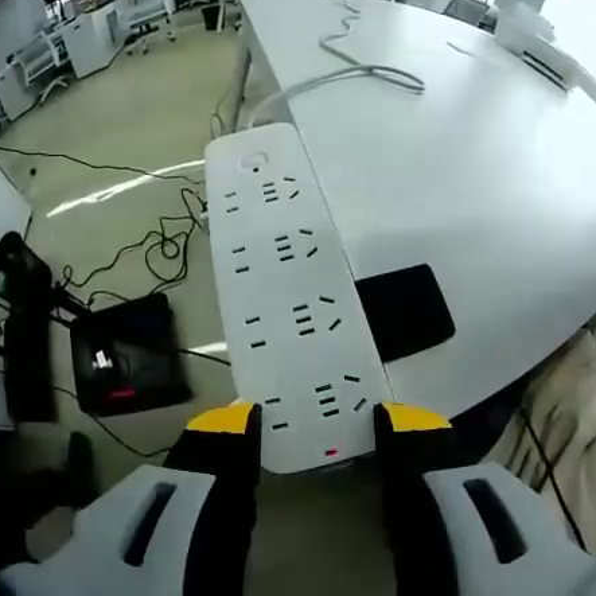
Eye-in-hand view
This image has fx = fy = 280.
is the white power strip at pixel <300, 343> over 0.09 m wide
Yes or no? No.
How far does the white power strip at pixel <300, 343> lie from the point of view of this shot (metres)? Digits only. 0.137
